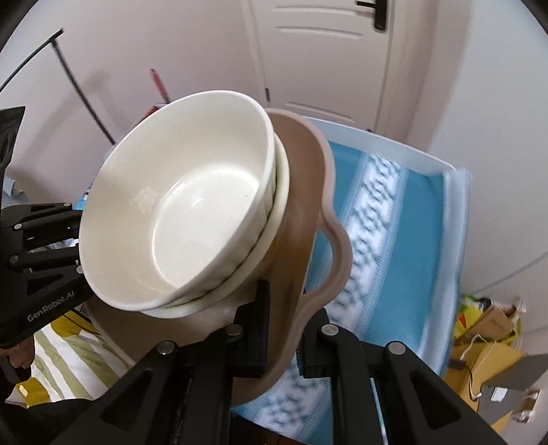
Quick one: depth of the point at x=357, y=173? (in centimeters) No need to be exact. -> It's about 27 cm away.
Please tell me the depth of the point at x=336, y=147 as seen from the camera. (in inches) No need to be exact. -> Somewhere near 12 in.
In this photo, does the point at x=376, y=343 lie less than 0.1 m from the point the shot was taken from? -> No
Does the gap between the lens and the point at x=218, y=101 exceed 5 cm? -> Yes
